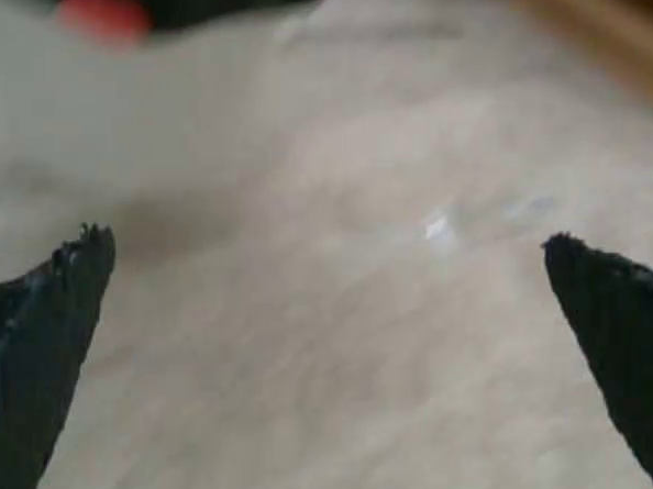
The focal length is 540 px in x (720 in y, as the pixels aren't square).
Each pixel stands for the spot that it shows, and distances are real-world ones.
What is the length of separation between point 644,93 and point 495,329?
557mm

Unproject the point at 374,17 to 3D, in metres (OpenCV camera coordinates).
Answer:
(0.067, -0.247, 0.779)

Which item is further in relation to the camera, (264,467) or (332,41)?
(332,41)

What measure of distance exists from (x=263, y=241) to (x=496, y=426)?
0.659 feet

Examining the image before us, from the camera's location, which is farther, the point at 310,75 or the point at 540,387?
the point at 310,75

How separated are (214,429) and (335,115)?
33.0 cm

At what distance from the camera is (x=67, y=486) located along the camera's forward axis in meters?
0.276

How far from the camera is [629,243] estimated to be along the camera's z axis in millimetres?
560

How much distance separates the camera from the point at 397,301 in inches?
16.70

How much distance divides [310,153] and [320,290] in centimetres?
14.6

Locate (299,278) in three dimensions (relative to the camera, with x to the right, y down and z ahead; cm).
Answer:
(-2.2, 2.0, 41.3)

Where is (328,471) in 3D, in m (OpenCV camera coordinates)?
(0.000, 0.103, 0.320)

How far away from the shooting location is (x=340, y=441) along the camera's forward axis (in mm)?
334

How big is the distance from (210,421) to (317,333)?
0.314ft

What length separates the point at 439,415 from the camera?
1.199 feet

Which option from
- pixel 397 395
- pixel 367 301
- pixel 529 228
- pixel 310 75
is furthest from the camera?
pixel 310 75

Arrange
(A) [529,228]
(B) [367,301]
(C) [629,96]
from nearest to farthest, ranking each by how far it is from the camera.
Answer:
(B) [367,301] < (A) [529,228] < (C) [629,96]

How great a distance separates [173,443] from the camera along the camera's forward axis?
305 mm

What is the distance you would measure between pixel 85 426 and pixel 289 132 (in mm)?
306

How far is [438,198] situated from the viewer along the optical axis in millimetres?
526

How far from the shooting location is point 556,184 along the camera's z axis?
59.6 cm

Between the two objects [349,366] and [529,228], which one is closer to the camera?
[349,366]

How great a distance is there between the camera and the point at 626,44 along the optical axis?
34.21 inches
